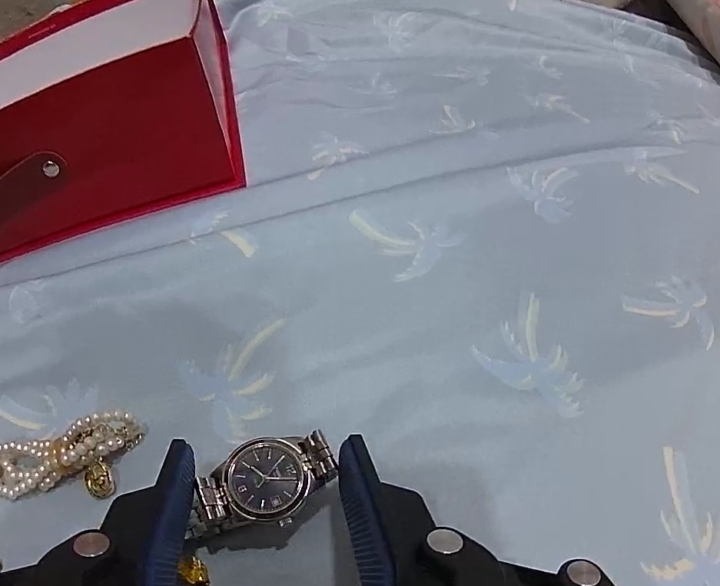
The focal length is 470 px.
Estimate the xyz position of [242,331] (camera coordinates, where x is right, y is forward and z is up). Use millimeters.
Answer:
(-45, 177, -14)

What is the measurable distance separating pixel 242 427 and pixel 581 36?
489mm

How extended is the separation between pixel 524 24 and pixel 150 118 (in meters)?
0.38

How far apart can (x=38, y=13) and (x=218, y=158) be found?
0.40 m

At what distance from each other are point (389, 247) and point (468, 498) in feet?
0.37

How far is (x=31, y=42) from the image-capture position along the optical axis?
329 millimetres

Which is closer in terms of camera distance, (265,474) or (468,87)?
(265,474)

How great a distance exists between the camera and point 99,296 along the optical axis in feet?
0.64

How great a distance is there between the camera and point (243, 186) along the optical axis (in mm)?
253

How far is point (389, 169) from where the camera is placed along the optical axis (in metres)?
0.25

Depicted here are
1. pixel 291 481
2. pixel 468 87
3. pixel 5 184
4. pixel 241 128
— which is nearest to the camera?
pixel 291 481

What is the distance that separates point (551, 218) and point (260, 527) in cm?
18.4

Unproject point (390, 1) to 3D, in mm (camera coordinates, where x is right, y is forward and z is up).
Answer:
(43, 407, 285)

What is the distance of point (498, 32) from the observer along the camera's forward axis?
0.39 meters

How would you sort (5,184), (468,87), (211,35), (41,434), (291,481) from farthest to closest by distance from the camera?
(468,87) > (211,35) > (5,184) > (41,434) > (291,481)

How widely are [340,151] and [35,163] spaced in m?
0.17

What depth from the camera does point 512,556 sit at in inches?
4.53

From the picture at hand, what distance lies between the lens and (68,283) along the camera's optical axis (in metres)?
0.20

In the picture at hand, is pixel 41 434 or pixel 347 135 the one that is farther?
pixel 347 135

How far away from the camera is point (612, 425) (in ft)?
0.46

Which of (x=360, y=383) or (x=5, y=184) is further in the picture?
(x=5, y=184)

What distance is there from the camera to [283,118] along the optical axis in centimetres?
31.0

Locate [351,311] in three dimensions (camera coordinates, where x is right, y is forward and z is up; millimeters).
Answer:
(-3, 182, -7)
